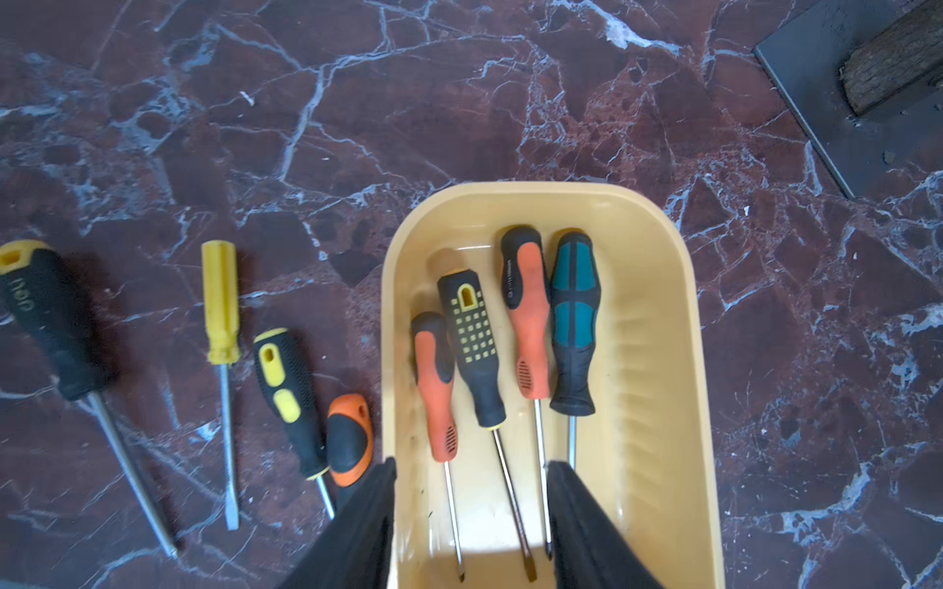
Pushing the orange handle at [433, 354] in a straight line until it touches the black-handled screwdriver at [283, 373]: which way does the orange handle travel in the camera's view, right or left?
left

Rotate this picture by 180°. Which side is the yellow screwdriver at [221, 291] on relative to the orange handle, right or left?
right

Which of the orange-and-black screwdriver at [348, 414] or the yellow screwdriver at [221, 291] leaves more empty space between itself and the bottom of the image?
the yellow screwdriver

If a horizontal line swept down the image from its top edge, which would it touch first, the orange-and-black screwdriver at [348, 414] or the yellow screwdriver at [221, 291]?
the yellow screwdriver

